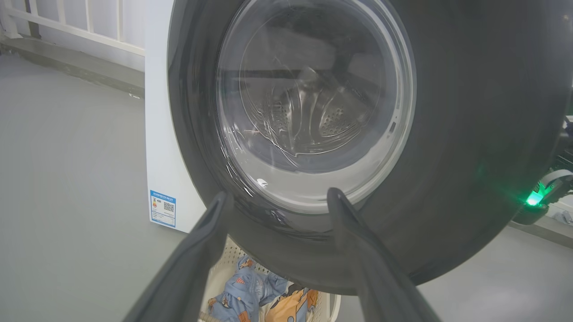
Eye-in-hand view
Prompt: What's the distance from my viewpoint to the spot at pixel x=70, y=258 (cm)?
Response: Roughly 45.7 cm

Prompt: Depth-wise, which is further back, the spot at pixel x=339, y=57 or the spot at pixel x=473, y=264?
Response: The spot at pixel x=473, y=264

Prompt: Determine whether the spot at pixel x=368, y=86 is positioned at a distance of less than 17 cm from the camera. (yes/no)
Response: No

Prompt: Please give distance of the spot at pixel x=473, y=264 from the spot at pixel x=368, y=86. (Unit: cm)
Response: Roughly 91.7 cm

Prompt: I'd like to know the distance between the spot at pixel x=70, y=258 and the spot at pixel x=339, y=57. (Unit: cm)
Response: Roughly 69.0 cm

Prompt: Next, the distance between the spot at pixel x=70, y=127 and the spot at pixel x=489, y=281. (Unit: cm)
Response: Roughly 169.2 cm

